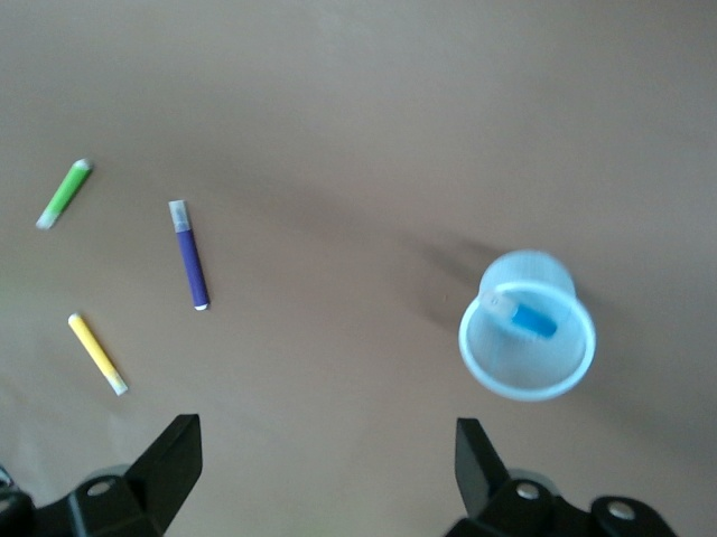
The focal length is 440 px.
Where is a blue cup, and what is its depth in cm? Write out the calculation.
Location: (476, 358)
Endpoints: (463, 357), (579, 302)
Apparent size = √((579 − 463)² + (357 − 302)²) = 128 px
Actual size ≈ 8.8 cm
Depth = focal length × actual size / apparent size = 440 × 8.8 / 128 = 30.3 cm
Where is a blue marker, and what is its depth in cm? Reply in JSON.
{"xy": [524, 321], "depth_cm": 32.0}
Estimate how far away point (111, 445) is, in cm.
68.5
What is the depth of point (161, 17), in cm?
44.0
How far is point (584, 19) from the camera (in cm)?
31.7
